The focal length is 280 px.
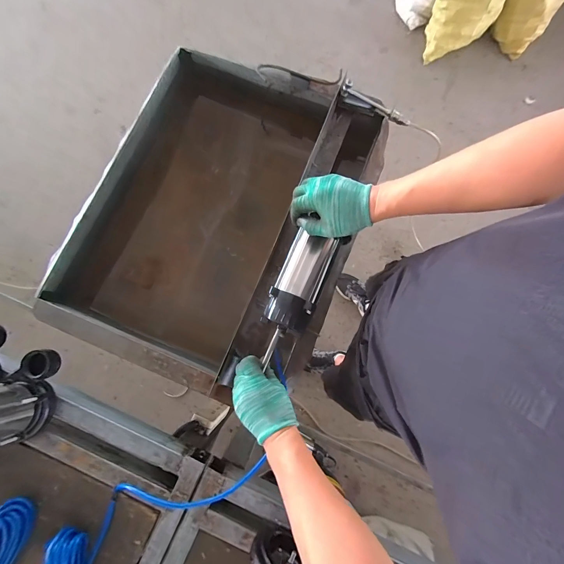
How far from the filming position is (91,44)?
1557mm

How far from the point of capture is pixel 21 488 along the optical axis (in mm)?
546

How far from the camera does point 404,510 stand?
125.5cm

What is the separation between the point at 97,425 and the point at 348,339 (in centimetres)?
104.2

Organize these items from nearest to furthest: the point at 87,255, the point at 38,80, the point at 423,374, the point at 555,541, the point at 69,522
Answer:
the point at 555,541 < the point at 423,374 < the point at 69,522 < the point at 87,255 < the point at 38,80

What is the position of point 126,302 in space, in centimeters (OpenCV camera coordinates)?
(-41.9, 5.4, 76.3)

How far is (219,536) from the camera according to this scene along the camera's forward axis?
20.68 inches

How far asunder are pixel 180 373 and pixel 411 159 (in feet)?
5.294

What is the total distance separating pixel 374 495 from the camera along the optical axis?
127.6 centimetres

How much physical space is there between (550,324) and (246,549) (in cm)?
62.6

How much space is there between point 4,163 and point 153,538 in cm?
219.4

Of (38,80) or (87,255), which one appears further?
(38,80)

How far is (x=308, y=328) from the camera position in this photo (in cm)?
58.2

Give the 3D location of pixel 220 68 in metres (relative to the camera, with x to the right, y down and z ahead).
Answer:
(-0.160, -0.558, 0.742)

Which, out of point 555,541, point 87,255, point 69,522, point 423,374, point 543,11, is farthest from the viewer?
point 543,11

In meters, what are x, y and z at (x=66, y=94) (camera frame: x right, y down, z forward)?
(-1.221, -1.058, 1.606)

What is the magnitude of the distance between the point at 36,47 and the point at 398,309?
2.455 m

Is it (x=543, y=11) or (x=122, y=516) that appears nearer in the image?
(x=122, y=516)

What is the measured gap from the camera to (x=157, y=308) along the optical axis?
0.790m

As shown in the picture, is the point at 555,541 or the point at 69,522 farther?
the point at 69,522

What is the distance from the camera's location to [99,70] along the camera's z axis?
157.9cm

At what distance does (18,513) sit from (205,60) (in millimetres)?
1048

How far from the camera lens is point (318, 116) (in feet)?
2.485
